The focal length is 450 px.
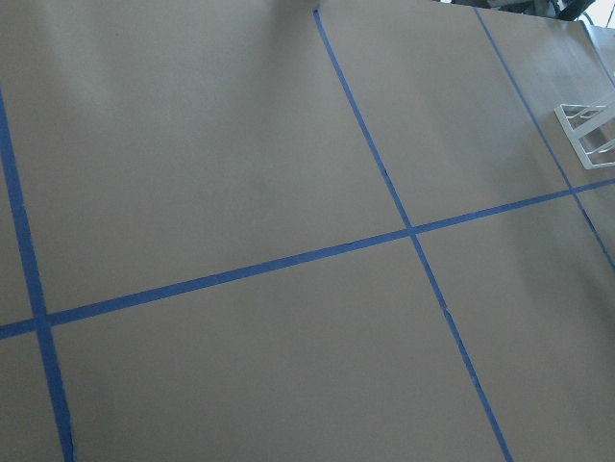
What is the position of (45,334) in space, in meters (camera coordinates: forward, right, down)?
(0.339, -0.199, 0.077)

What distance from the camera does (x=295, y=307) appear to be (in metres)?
0.443

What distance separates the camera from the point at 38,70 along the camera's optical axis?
416 millimetres

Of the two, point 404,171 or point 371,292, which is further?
point 404,171

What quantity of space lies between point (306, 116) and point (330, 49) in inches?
5.31

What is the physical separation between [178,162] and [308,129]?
0.171 m

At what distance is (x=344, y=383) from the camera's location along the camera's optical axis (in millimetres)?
435

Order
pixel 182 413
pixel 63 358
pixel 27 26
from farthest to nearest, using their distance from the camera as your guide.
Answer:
pixel 27 26, pixel 182 413, pixel 63 358

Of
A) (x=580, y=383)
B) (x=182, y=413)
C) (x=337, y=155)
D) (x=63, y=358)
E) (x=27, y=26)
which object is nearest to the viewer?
(x=63, y=358)

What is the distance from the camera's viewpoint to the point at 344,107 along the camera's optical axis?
1.921ft

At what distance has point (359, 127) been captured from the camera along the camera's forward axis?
0.585 metres

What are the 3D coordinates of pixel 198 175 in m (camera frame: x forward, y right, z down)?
(0.450, -0.110, -0.058)

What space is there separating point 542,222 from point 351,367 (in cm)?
42.5

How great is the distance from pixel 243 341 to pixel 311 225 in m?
0.149

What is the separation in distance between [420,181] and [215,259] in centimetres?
30.8

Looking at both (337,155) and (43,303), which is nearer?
(43,303)

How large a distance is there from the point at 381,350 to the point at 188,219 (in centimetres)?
23.8

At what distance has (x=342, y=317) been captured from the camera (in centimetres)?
46.3

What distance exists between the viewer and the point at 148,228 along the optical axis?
406mm

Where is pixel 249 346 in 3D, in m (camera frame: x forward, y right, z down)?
(0.406, -0.053, 0.103)

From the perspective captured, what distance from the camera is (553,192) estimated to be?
0.732m

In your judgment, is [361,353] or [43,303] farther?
[361,353]

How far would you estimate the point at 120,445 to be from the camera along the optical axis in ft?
1.093
